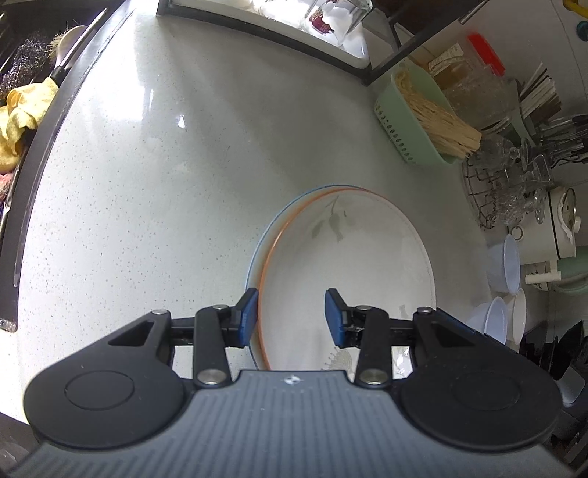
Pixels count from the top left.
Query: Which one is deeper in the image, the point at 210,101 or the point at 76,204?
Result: point at 210,101
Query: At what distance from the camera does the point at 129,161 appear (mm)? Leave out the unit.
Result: 185
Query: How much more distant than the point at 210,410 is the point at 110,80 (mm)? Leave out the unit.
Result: 135
